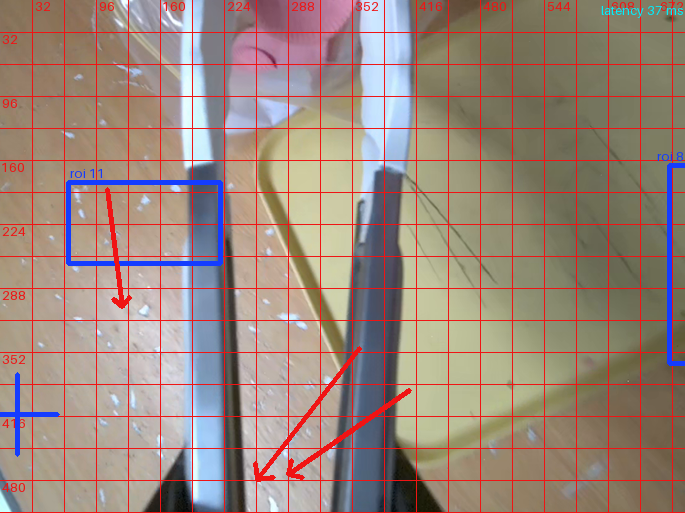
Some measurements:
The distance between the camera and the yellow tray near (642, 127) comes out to 27.6 cm.
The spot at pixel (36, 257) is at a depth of 29.1 cm.
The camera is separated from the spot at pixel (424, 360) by 27.0 cm.
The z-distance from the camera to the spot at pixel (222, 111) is 8.2 cm.
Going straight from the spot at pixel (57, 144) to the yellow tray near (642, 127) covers 40.8 cm.
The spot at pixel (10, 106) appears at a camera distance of 30.5 cm.
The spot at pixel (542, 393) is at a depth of 26.5 cm.
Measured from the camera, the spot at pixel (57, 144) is 29.9 cm away.
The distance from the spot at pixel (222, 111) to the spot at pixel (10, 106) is 35.1 cm.
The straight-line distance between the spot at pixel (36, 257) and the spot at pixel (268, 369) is 20.1 cm.
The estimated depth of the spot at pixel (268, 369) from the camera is 27.6 cm.
